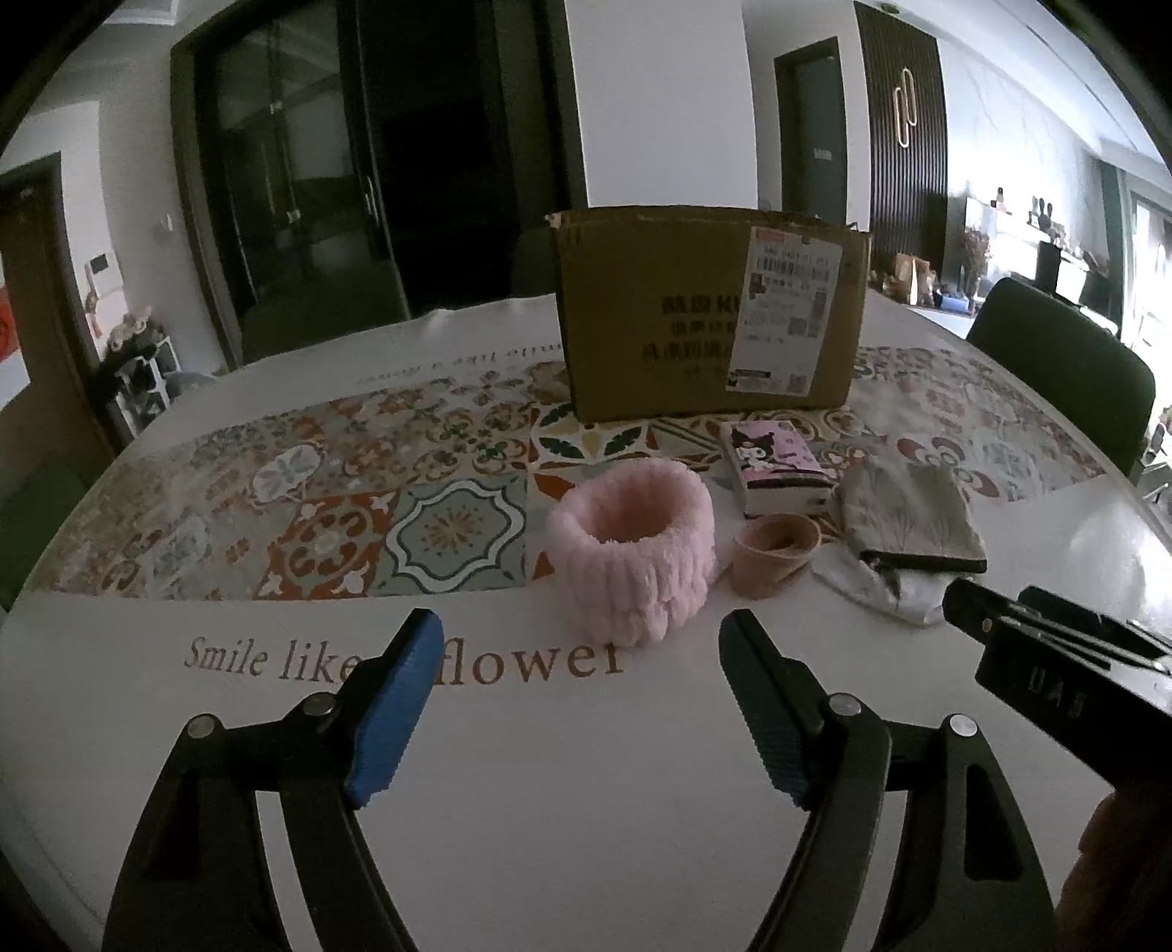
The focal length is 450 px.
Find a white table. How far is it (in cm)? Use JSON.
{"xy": [586, 842], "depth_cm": 12.8}
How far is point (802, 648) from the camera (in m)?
0.179
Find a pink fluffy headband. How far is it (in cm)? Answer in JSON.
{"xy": [633, 549], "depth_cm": 16.9}
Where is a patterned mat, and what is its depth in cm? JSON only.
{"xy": [329, 505], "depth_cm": 29.6}
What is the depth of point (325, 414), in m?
0.423
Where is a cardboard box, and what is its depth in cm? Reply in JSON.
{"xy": [703, 307], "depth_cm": 27.9}
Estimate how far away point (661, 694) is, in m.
0.173
